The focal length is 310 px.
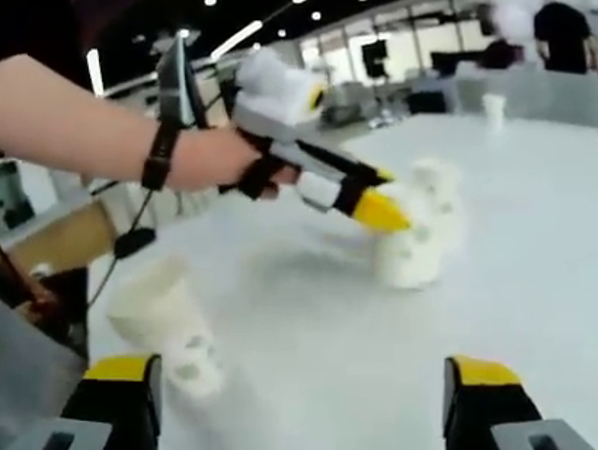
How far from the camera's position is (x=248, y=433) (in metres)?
0.176

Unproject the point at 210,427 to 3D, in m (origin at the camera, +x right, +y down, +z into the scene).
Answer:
(-0.065, 0.148, 0.184)

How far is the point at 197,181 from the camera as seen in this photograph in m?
0.264

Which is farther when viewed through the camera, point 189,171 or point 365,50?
point 365,50

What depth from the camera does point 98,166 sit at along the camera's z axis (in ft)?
0.758

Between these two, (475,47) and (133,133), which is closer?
(133,133)

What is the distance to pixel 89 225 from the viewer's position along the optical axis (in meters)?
1.577

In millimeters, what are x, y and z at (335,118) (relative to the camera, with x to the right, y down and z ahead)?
(588, -1714, 4767)

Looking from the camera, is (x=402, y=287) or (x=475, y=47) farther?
(x=475, y=47)

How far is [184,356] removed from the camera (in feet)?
0.640

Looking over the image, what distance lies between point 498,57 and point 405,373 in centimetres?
246.7

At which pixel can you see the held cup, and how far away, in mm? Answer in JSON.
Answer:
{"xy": [412, 255], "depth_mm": 263}

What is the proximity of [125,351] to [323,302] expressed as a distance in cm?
22.2

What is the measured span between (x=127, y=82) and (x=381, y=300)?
230.06 inches

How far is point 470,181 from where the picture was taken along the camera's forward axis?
1.487 ft

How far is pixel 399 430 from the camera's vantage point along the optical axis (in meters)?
0.154

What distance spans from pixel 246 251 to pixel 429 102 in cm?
420.9

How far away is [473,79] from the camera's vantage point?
63.98 inches
